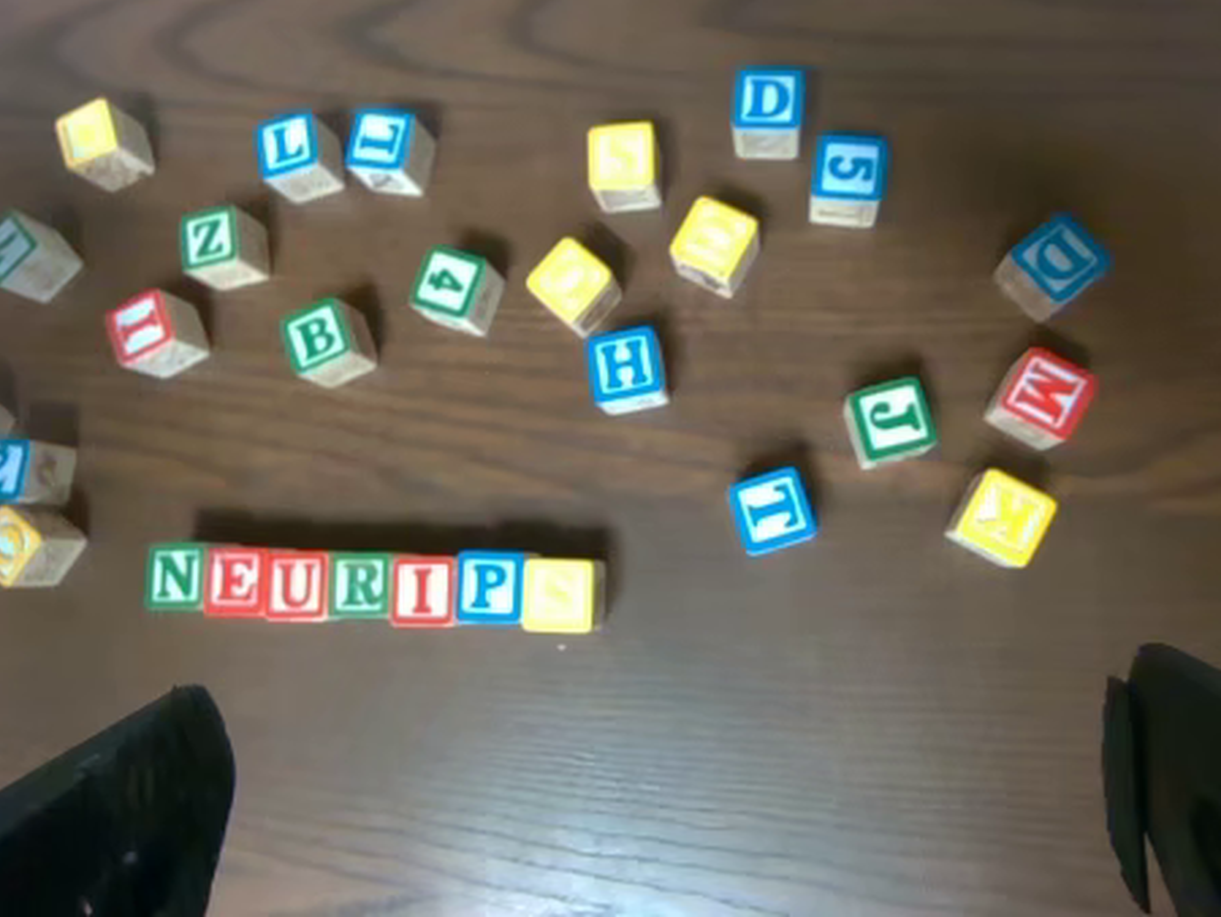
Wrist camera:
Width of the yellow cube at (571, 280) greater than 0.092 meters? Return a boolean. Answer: false
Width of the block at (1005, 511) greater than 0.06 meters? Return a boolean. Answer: false
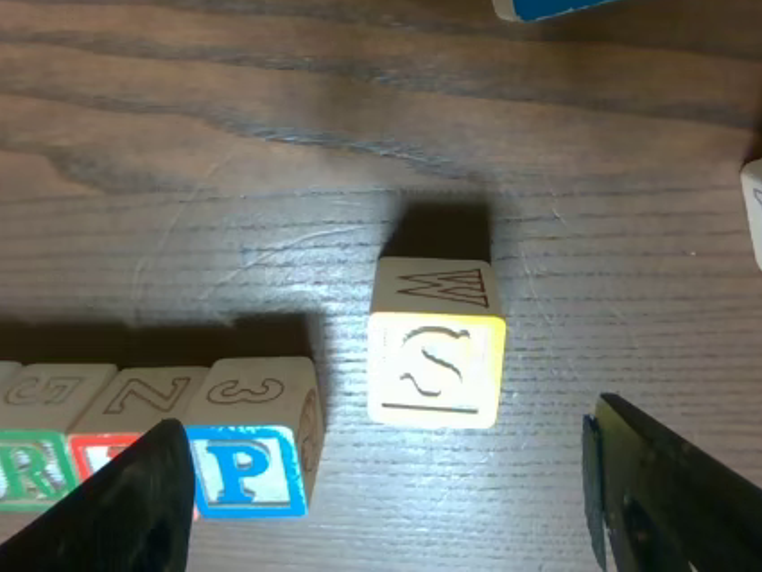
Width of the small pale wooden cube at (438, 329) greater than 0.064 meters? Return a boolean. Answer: false
